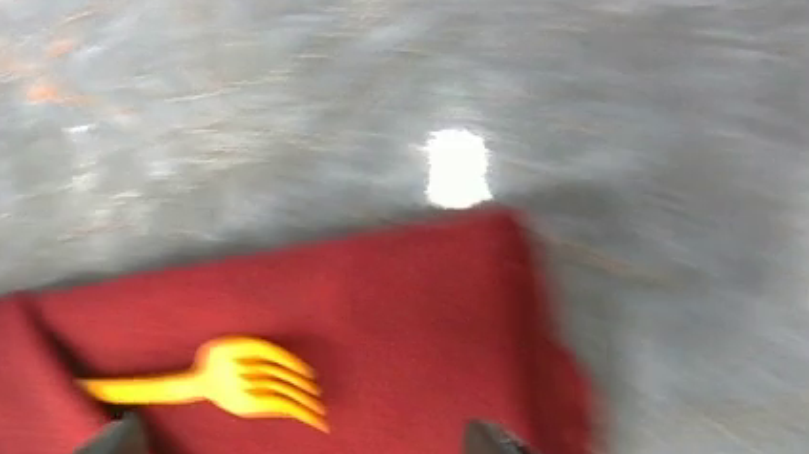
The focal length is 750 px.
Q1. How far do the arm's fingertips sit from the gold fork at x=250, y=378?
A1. It's 59 millimeters.

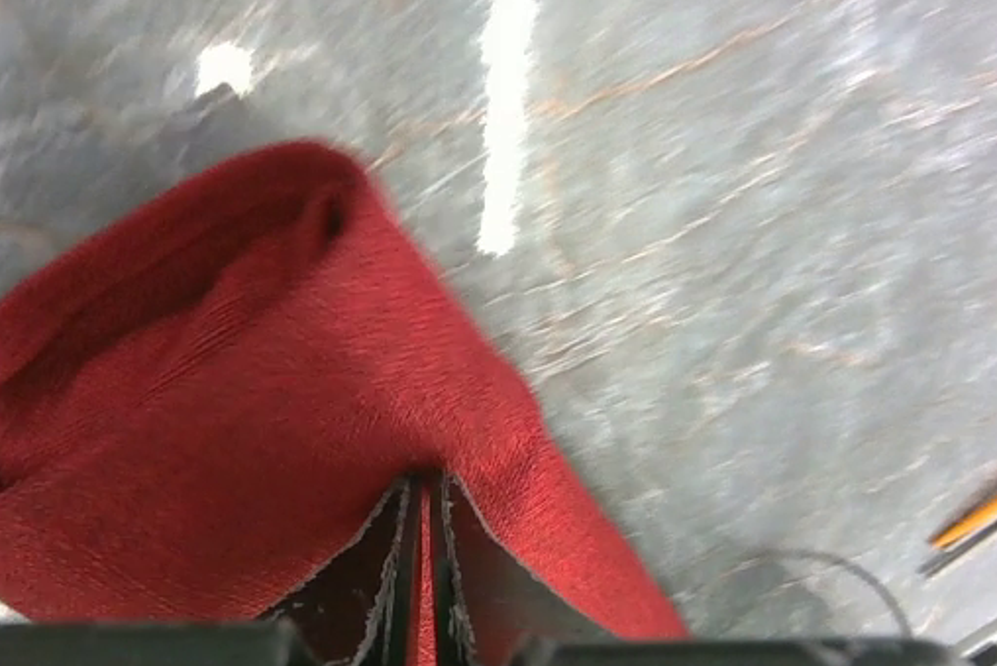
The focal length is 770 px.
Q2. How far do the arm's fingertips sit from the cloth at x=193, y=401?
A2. It's 49 millimeters.

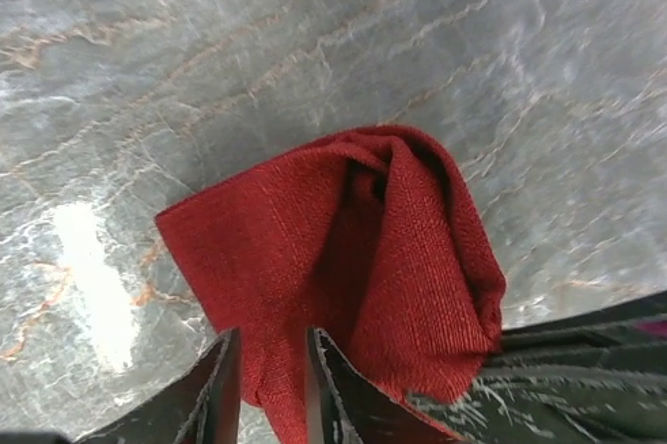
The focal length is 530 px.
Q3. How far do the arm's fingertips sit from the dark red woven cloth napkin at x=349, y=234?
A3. It's 41 millimeters.

